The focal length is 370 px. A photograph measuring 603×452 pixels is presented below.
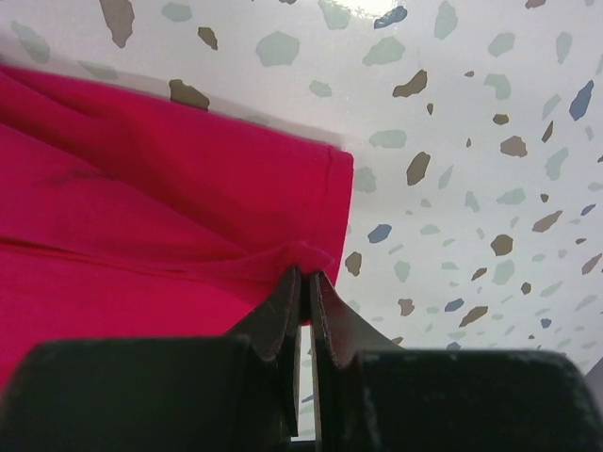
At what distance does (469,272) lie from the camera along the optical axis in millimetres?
268

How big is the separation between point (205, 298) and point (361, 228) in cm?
10.0

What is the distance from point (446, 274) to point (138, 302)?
20.1 cm

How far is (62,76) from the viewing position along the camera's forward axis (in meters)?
0.15

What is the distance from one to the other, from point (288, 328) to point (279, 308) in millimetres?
13

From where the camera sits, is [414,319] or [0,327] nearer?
[0,327]

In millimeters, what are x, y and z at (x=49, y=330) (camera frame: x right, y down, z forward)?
(-145, 55, 205)

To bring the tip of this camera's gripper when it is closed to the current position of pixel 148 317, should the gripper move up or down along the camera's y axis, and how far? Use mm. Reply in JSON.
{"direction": "down", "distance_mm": 31}

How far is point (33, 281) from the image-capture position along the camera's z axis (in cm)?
18.5

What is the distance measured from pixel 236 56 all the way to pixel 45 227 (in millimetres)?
118

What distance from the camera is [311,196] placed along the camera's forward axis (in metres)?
0.19

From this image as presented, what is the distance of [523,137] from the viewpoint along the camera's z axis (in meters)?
0.22

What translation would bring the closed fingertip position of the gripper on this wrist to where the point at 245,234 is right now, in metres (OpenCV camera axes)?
(-0.032, -0.016, 0.049)

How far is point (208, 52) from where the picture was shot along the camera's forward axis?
0.16m

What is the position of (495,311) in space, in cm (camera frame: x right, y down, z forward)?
(15.0, 6.4, 29.7)

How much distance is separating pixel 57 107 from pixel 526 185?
26.0 centimetres

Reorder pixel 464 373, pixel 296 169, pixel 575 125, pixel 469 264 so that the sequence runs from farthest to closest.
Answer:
pixel 469 264 > pixel 575 125 > pixel 296 169 > pixel 464 373

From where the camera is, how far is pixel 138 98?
0.16m

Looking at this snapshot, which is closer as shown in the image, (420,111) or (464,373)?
(464,373)

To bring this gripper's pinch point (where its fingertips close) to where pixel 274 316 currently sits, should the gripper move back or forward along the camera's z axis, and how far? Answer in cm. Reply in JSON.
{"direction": "back", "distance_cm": 5.7}

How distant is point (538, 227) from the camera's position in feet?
0.85

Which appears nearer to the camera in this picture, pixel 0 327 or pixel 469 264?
pixel 0 327

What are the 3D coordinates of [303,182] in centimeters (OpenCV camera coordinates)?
(-0.3, -2.5, 19.0)

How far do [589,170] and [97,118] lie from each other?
288 millimetres

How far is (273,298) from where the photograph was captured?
0.348ft

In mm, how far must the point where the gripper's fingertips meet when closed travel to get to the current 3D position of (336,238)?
57

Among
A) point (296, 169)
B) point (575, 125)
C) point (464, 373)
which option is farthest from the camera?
point (575, 125)
